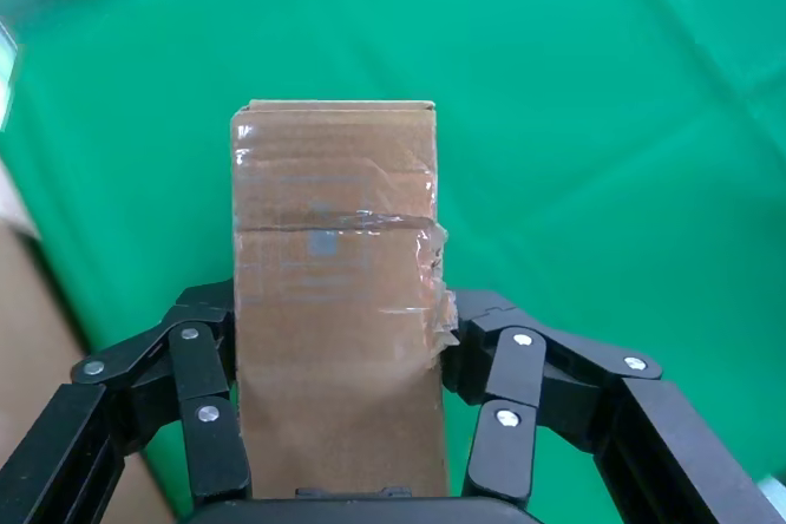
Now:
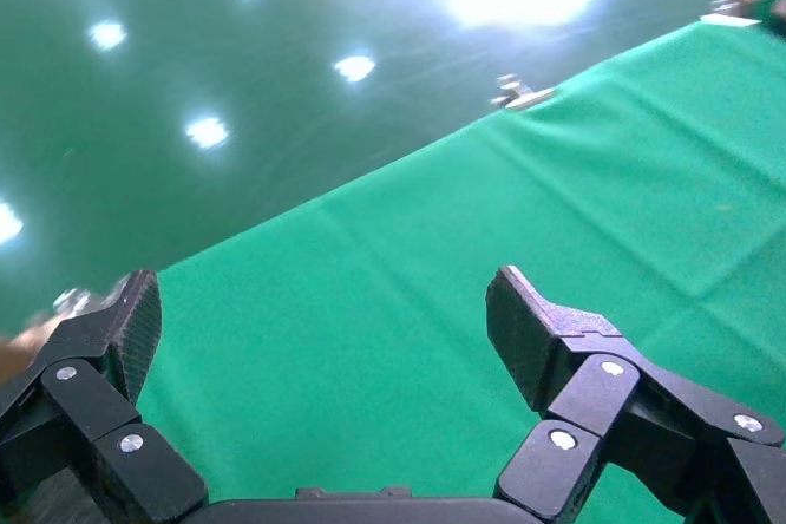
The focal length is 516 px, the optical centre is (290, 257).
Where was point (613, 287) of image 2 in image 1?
[639, 77]
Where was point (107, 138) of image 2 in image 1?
out of view
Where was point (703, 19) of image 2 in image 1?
out of view
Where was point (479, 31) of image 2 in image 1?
out of view
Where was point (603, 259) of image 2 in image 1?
[640, 37]
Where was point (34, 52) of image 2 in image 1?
out of view
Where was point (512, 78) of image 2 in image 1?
out of view
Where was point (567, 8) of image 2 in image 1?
out of view
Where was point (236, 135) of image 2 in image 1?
out of view
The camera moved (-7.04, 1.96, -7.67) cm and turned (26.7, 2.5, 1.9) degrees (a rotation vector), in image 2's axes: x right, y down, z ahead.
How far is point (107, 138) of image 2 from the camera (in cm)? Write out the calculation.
Match in image 1: out of view, so can't triangulate
Estimated depth ≈ 60.3 cm
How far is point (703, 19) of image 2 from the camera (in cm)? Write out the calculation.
Match in image 1: out of view, so can't triangulate
Estimated depth ≈ 86.2 cm
